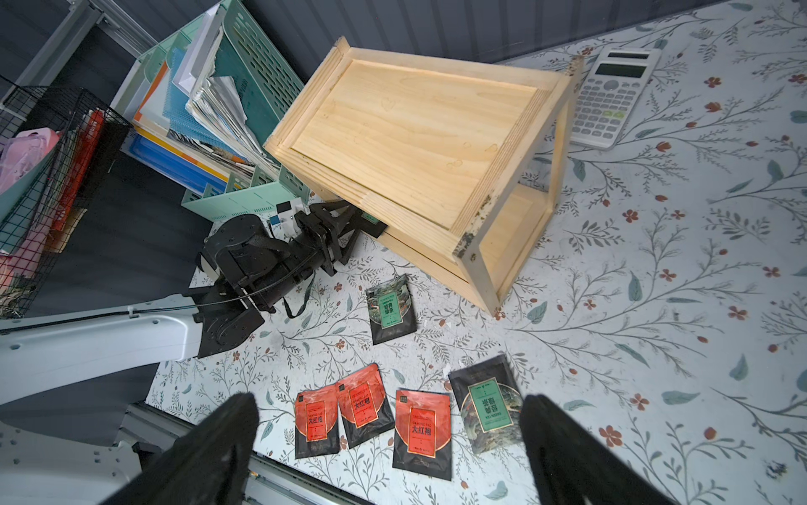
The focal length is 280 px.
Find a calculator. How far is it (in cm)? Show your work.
Pixel: (611, 96)
Opposite edges: (583, 145), (631, 48)
Span in the image = sqrt((631 - 583)**2 + (145 - 48)**2) = 108 px
Physical span ~ 17.4 cm
Depth = focal length * physical span / span in the image = 280 * 17.4 / 108 = 45.1 cm
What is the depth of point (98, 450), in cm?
36.2
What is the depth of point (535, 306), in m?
0.38
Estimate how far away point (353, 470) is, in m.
0.40
